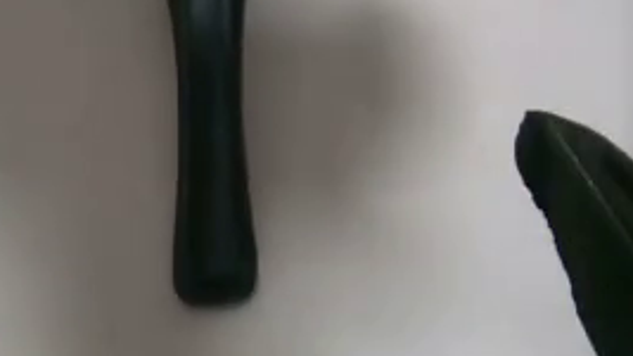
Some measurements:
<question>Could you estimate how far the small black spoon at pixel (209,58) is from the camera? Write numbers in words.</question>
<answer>twenty centimetres</answer>
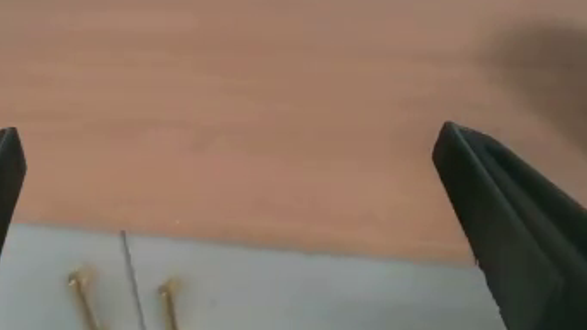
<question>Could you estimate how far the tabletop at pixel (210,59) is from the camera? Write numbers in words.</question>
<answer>sixty centimetres</answer>
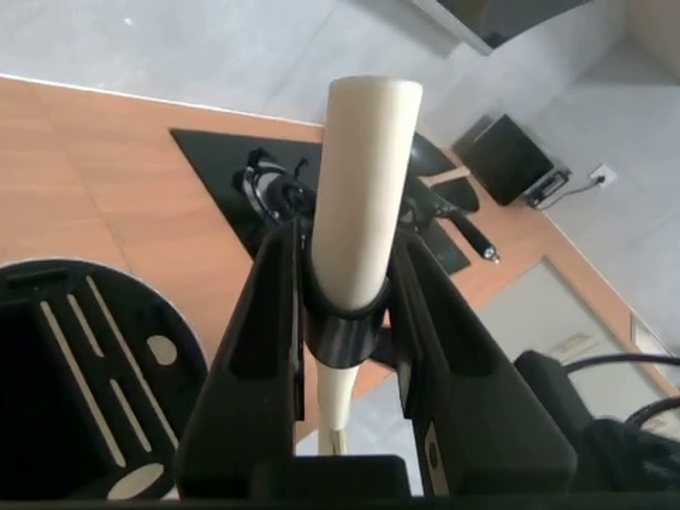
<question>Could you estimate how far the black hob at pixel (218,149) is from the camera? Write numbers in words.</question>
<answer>seventy-nine centimetres</answer>
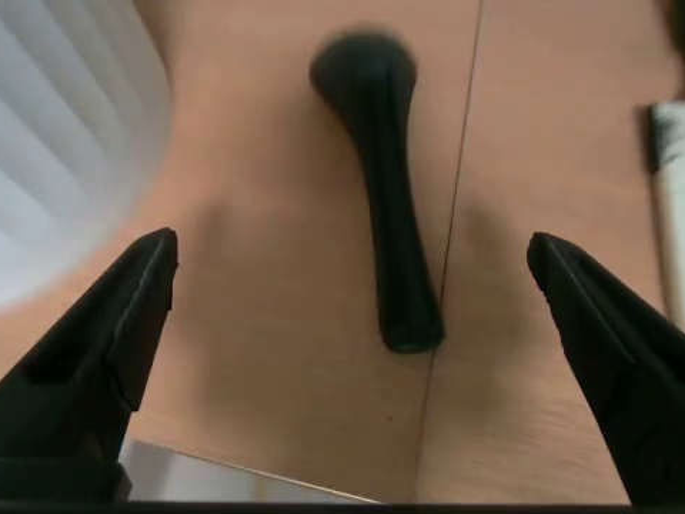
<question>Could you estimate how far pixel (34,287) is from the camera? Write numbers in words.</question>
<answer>twenty centimetres</answer>
